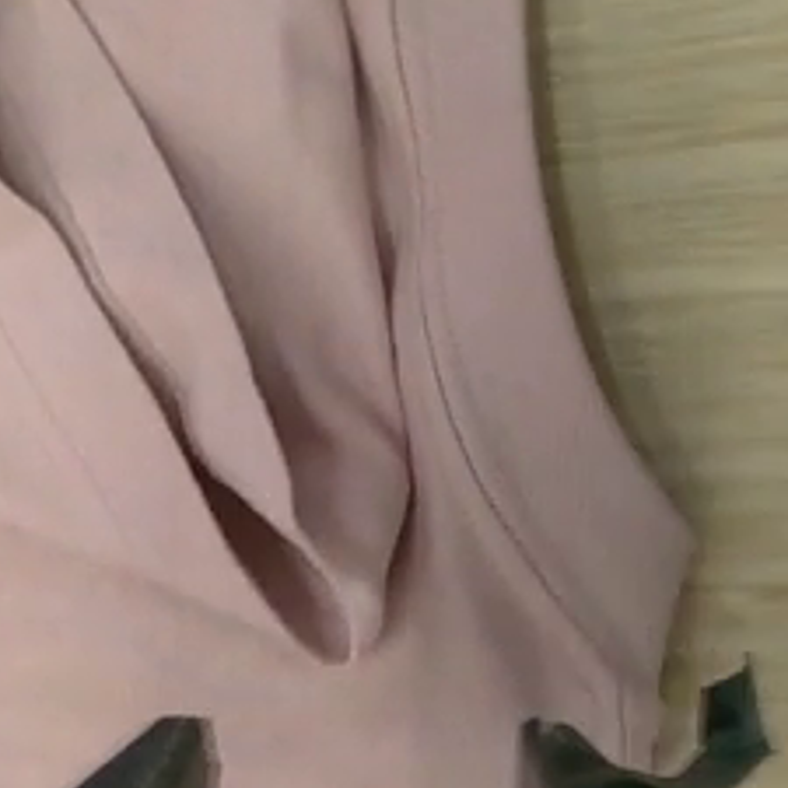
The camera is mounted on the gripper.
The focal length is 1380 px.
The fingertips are 3 in off the work surface.
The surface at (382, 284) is 0 in above the work surface.
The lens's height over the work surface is 8 in.
